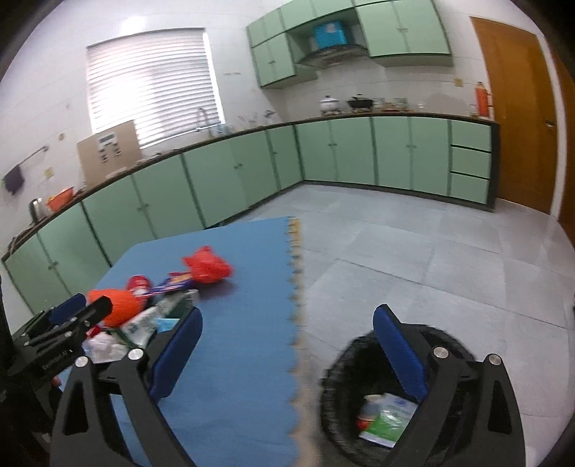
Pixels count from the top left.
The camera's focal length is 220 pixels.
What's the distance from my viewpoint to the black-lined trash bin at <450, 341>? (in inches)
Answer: 14.0
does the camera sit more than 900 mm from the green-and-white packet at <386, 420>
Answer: no
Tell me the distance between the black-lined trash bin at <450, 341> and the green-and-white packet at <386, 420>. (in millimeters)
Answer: 259
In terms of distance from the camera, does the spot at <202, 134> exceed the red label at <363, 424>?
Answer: yes
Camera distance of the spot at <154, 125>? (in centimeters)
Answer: 161.3
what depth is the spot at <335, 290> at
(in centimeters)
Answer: 101.7
